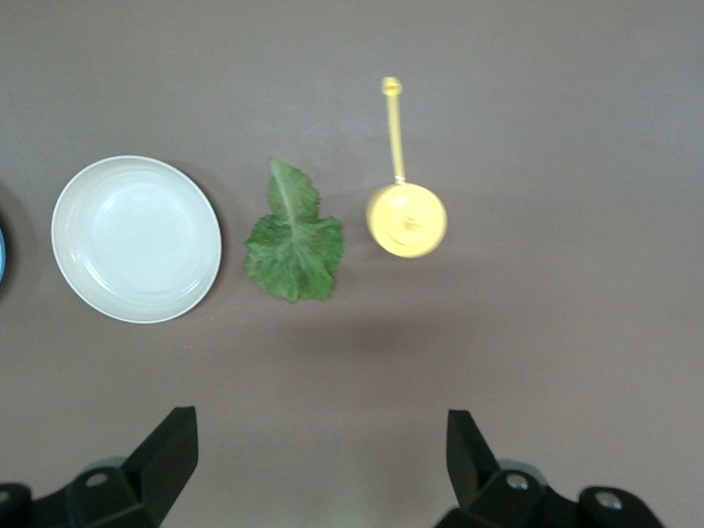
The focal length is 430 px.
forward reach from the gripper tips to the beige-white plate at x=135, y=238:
360 millimeters
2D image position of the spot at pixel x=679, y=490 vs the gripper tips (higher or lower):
lower
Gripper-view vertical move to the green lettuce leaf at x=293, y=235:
up
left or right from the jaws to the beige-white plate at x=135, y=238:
left
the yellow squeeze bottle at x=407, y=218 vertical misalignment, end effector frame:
up by 76 millimeters
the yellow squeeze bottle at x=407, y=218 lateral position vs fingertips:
right by 59 millimeters
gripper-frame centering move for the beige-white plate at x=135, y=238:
left by 251 millimeters, up by 52 millimeters
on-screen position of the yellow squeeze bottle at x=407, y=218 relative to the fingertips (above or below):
above
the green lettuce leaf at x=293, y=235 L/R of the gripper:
left
